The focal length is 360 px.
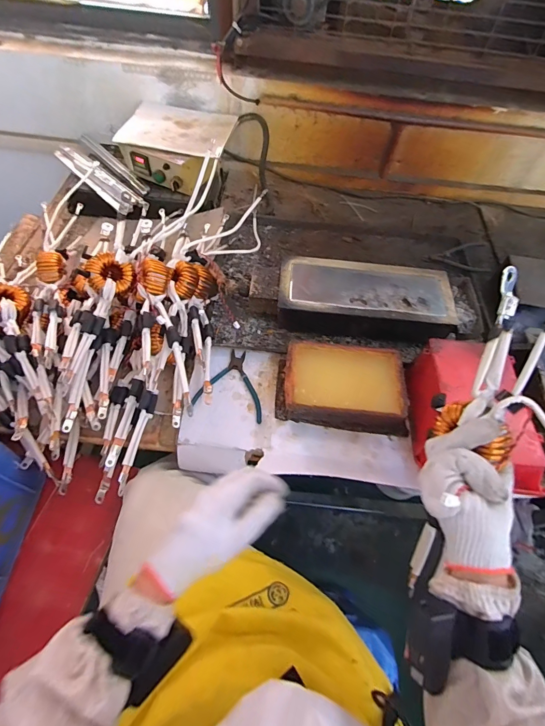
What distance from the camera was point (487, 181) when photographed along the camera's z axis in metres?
1.014

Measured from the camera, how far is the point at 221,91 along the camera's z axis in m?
0.878

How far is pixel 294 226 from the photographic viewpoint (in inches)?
36.45

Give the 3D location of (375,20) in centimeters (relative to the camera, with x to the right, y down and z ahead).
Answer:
(22.6, -75.0, 73.8)

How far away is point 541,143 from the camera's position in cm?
90.3

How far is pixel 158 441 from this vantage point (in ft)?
2.128

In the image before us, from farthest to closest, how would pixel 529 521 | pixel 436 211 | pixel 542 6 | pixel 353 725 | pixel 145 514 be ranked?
pixel 529 521 > pixel 436 211 > pixel 542 6 > pixel 145 514 > pixel 353 725

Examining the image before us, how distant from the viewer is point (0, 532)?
1.843 ft

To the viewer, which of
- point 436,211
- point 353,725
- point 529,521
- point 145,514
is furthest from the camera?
point 529,521

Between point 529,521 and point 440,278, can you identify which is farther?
point 529,521

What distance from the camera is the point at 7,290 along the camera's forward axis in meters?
0.647

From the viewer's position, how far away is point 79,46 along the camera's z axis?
0.891m

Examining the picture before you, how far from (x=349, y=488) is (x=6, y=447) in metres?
1.138

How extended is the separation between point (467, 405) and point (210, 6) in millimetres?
1030

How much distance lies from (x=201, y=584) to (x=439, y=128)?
44.01 inches

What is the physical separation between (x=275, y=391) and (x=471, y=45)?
2.913ft

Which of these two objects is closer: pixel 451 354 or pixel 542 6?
pixel 451 354

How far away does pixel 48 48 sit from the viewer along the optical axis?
2.853ft

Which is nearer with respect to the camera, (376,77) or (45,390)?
(45,390)

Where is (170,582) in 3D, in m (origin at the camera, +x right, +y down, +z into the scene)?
(-0.097, 0.209, 0.366)

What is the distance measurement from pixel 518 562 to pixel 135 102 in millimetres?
1917

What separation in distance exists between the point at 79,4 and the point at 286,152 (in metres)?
0.579

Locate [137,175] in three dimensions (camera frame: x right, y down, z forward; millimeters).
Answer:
(-339, -477, 896)
